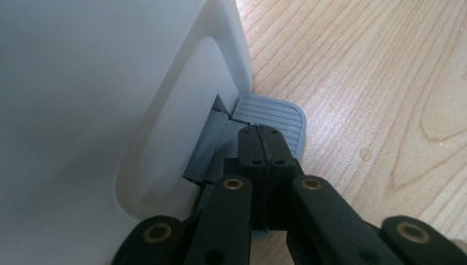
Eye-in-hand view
> How far is the grey pedal at pixel 272,120 from where the picture was taken?
12.1 centimetres
> Which one is farther, camera-wise: point 228,54 or point 390,26?
Point 390,26
> Which of point 437,21 and point 406,166 is at the greater distance from the camera?
Point 437,21
